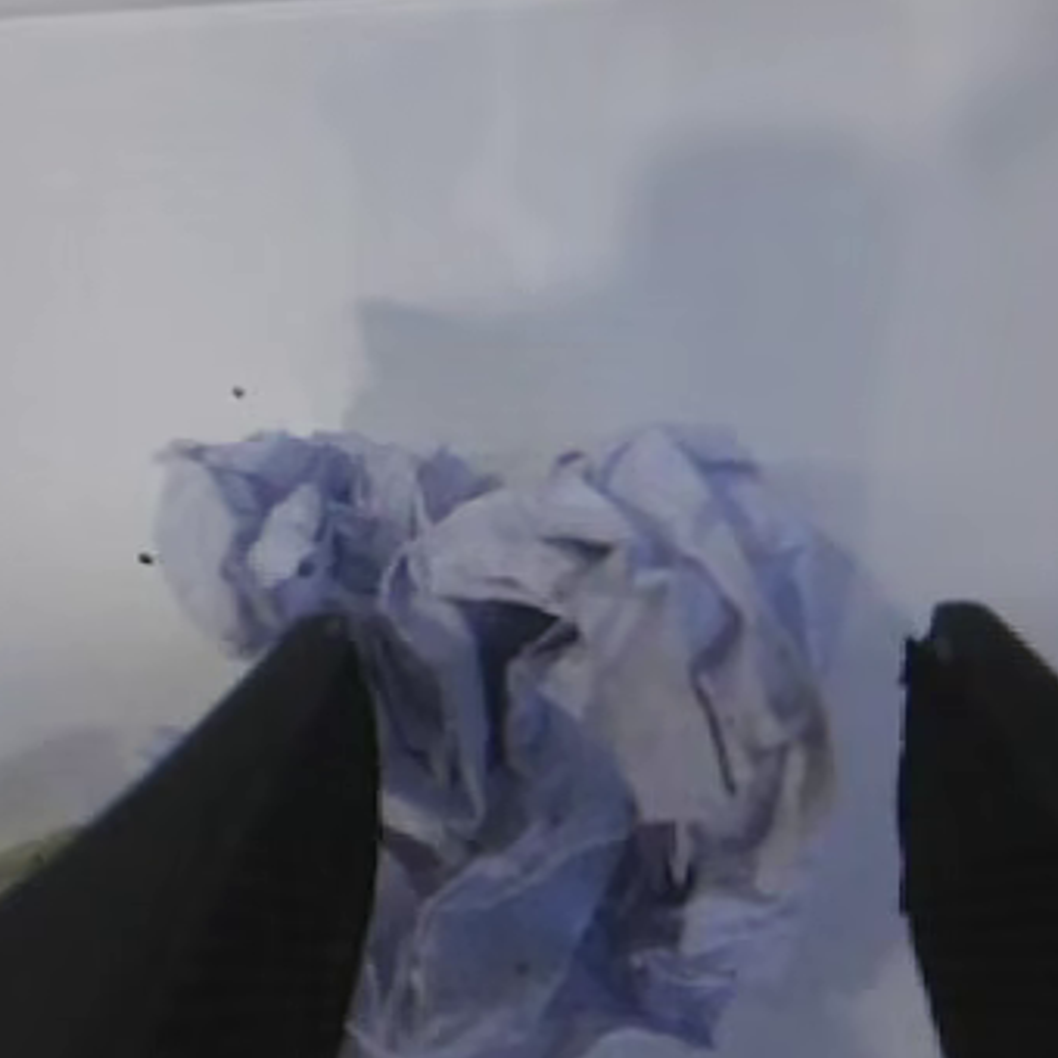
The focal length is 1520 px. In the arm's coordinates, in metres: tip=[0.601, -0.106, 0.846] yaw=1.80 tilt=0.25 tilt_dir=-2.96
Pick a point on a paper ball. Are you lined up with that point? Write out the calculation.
Paper ball: pixel (546, 735)
Spot straight below the gripper: (631, 654)
Offset right in the picture ≈ -0.007 m
Offset up in the picture ≈ -0.014 m
Picture right, in the arm's axes = (cos(yaw), sin(yaw)) = (cos(1.80), sin(1.80)) = (-0.227, 0.974)
Picture up, in the arm's axes = (-sin(yaw), cos(yaw)) = (-0.974, -0.227)
Move = offset right × picture right + offset up × picture up = -0.007 × (-0.227, 0.974) + (-0.014) × (-0.974, -0.227) = (0.015, -0.004) m
New position = tip + move = (0.601, -0.106) + (0.015, -0.004) = (0.616, -0.110) m
Distance to move = √(0.015² + (-0.004)²) = 0.016 m
Lined up (within 0.02 m)? 0.016 < 0.02, so yes
